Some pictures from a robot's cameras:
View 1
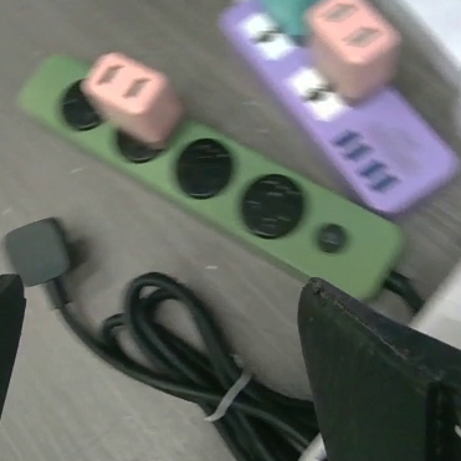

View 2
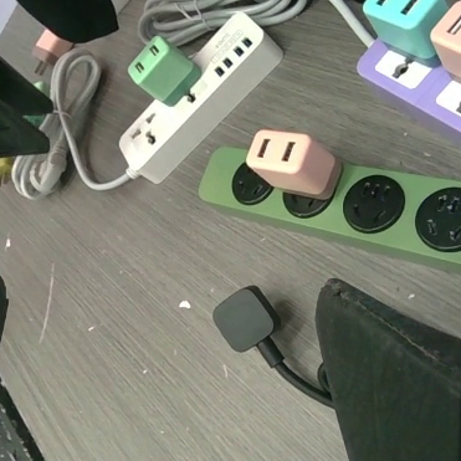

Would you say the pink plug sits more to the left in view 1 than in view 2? yes
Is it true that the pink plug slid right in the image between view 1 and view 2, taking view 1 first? yes
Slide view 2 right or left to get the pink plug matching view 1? left
